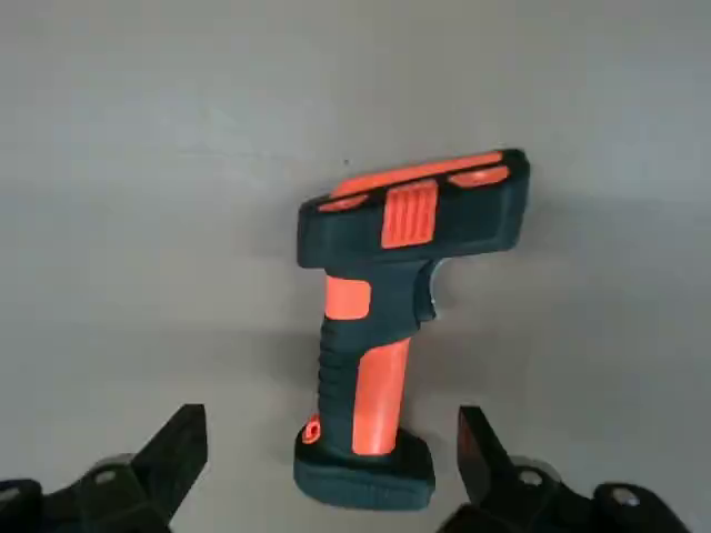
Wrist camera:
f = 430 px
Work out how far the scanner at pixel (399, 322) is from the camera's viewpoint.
Roughly 20.5cm from the viewpoint.
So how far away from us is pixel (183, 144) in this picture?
Somewhere near 22.7cm.
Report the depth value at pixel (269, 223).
Maybe 23.5cm.
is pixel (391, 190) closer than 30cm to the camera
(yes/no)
yes
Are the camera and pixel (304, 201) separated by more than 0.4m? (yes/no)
no
